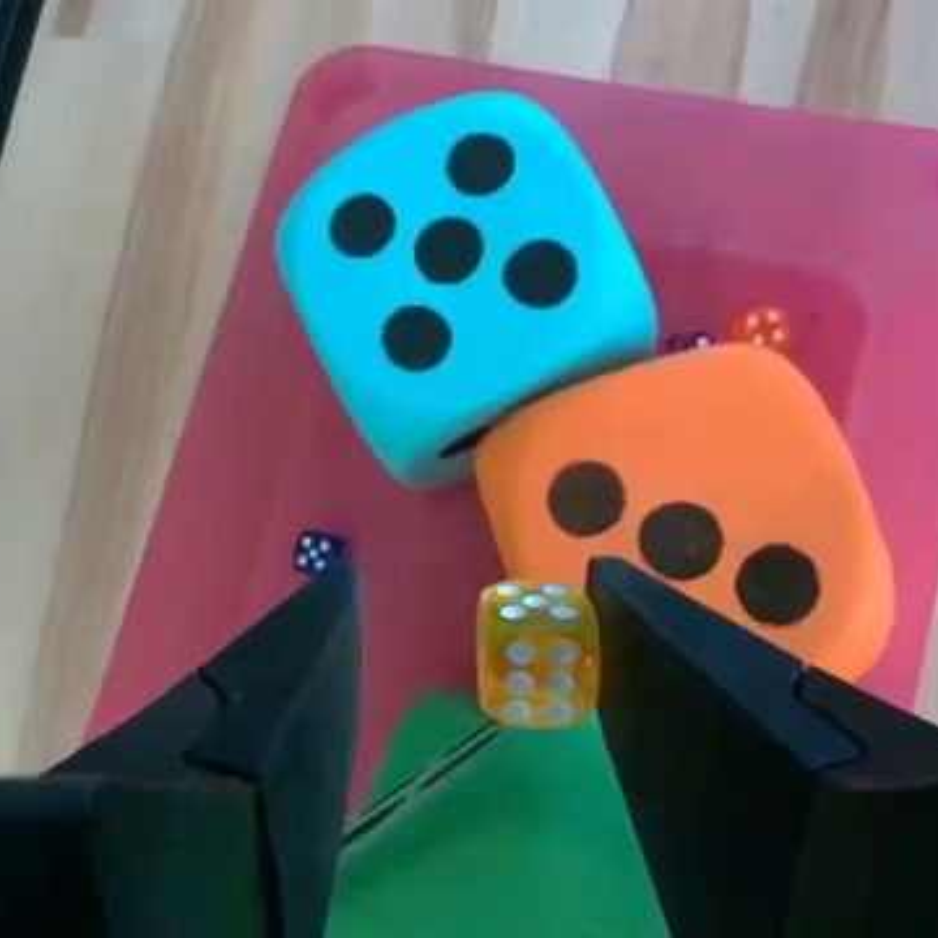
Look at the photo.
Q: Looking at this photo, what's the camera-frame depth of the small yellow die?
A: approx. 9.7 cm
